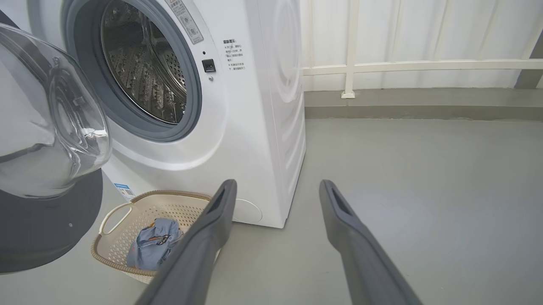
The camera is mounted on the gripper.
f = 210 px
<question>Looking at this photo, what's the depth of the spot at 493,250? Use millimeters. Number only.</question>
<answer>455</answer>
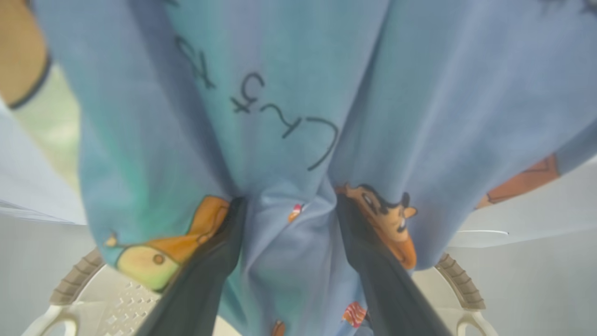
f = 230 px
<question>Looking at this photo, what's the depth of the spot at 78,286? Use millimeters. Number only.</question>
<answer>135</answer>
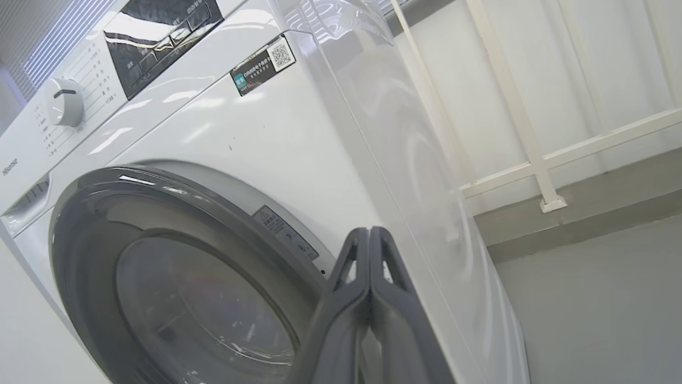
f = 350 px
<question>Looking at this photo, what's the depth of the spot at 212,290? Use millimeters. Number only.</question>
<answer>488</answer>
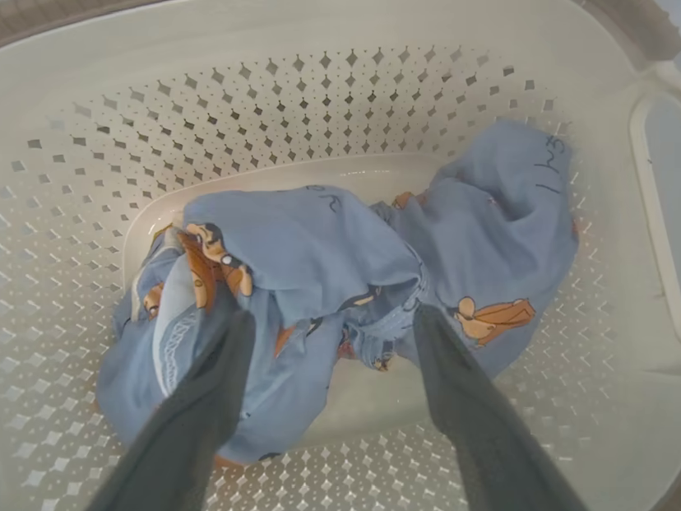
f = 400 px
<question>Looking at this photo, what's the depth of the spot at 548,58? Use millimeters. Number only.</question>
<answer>152</answer>
